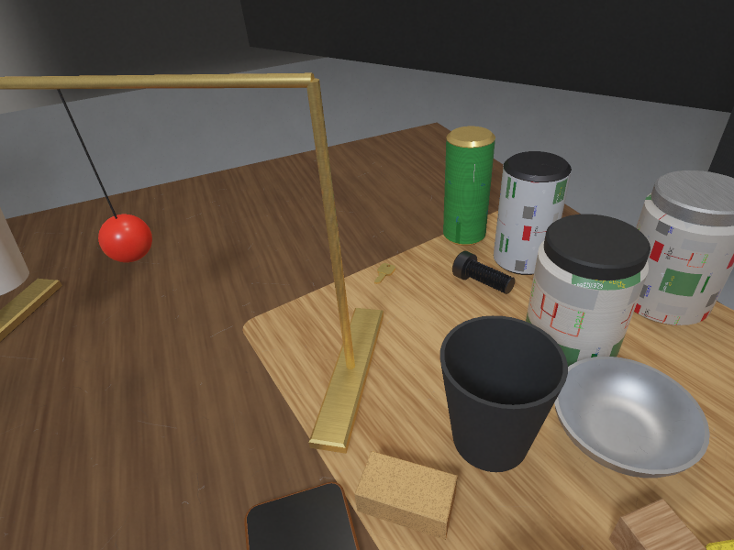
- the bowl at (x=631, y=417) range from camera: 38 centimeters.
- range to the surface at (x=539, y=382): 35 centimeters.
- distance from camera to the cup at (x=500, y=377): 38 centimeters.
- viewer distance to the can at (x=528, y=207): 48 centimeters.
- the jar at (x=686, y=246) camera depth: 41 centimeters.
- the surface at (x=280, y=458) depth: 38 centimeters.
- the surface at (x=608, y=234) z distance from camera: 39 centimeters.
